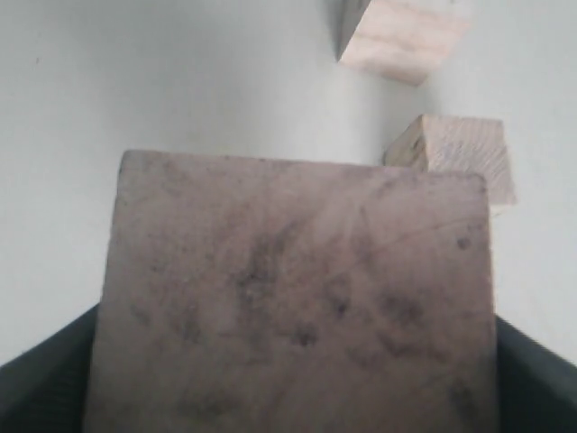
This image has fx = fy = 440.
the spot at x=440, y=244 distance to camera: 7.9 centimetres
the spot at x=535, y=324 / the spot at x=347, y=207 distance: 25.2 centimetres
the spot at x=557, y=218 distance from lens: 30.0 centimetres
camera range to the spot at x=209, y=345: 7.3 centimetres
